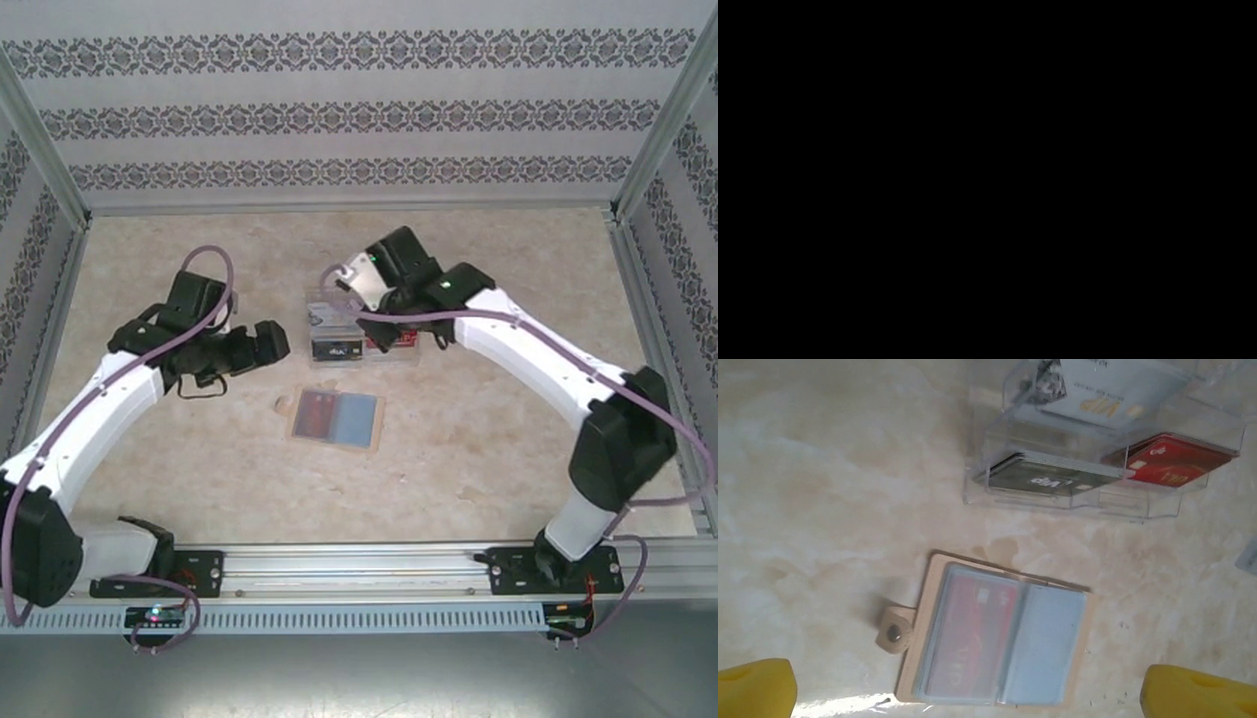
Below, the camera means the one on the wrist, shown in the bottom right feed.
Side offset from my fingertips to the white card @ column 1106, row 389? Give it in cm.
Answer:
Right 7.6 cm
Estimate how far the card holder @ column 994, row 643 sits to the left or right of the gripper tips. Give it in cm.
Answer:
Right 1.9 cm
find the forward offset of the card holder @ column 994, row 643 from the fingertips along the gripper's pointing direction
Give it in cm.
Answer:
13.5 cm
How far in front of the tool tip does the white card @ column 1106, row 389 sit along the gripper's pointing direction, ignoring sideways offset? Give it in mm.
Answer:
146 mm
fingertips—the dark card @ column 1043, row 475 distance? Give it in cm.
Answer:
16.8 cm
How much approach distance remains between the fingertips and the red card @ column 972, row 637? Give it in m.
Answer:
0.130 m
